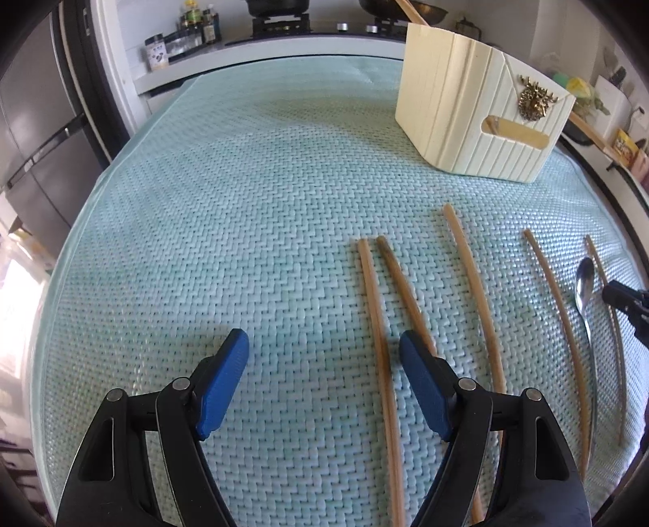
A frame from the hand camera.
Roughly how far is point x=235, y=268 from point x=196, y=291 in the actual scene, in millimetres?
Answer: 28 mm.
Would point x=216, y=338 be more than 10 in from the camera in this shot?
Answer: No.
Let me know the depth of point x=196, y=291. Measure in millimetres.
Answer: 136 mm.
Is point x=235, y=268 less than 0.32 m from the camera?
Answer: Yes.
